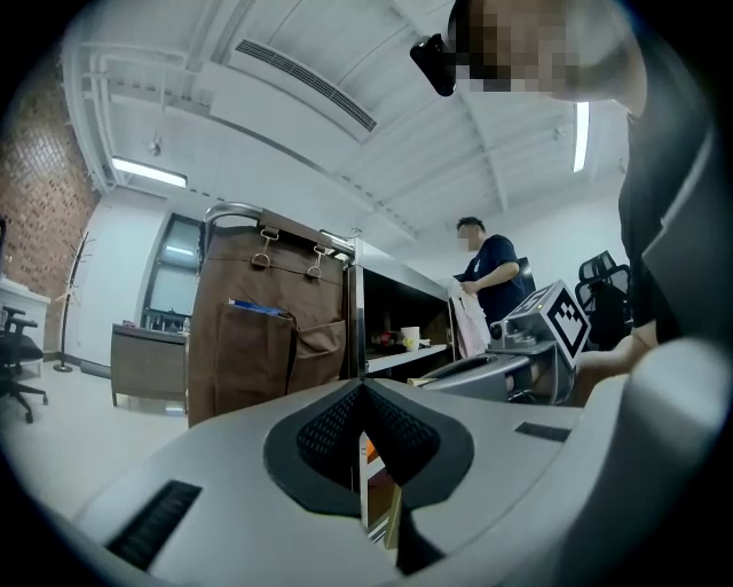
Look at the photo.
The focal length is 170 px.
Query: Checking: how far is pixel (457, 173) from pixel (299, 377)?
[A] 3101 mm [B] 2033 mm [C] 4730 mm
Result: A
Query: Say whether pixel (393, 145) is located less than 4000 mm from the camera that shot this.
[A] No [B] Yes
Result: B
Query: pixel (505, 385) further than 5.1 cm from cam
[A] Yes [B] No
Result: A
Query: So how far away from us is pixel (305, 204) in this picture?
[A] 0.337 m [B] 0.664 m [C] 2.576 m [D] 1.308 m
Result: C
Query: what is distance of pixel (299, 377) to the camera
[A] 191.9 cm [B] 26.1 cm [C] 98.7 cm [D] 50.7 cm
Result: B
